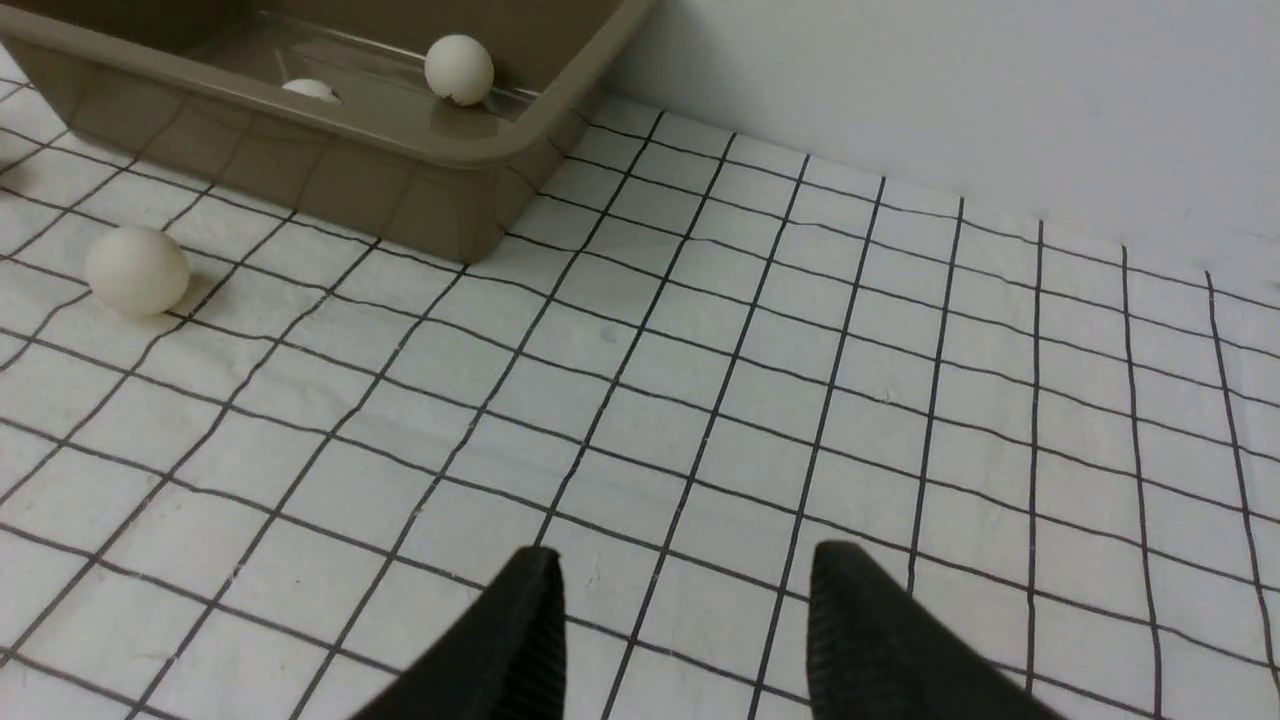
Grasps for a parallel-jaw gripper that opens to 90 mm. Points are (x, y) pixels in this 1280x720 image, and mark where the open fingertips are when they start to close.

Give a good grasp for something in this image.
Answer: [[55, 307], [231, 281]]

